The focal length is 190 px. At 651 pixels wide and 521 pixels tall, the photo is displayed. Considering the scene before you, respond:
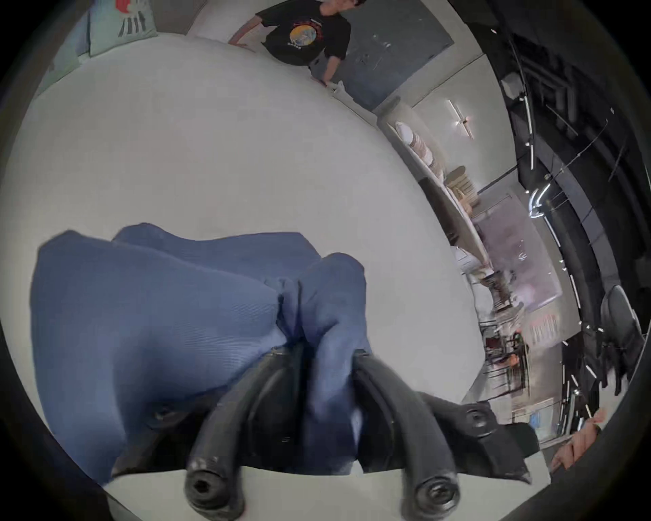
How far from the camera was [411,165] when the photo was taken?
182.7 centimetres

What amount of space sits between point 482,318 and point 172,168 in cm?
414.3

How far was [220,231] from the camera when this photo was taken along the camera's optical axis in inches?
5.36

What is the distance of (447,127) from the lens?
243.6 cm

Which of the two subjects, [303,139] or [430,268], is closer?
[303,139]

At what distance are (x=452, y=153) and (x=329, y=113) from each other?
3.914 metres

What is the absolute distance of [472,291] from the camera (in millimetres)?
3061

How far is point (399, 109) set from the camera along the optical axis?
2071 mm

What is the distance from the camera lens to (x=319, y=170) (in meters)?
0.272

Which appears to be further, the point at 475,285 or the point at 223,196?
the point at 475,285

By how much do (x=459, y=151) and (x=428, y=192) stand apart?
2653 millimetres

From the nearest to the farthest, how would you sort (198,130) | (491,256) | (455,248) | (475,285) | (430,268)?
(198,130) < (430,268) < (455,248) < (475,285) < (491,256)

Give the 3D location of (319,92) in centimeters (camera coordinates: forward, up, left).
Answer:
(62.4, 72.5, 2.7)

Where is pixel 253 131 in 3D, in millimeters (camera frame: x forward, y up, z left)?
(219, 180, 101)

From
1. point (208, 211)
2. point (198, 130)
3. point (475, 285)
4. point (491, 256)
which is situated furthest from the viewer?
point (491, 256)

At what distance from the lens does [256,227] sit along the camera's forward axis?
16.0 cm

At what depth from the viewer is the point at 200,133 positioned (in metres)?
0.160

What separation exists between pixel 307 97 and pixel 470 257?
90.85 inches

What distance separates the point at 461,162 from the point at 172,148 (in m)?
4.756

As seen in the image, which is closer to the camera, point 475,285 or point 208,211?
point 208,211

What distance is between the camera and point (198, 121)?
0.165m

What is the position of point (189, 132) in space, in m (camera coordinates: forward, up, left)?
(0.151, 0.145, 0.155)

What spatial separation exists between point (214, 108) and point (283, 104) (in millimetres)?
200
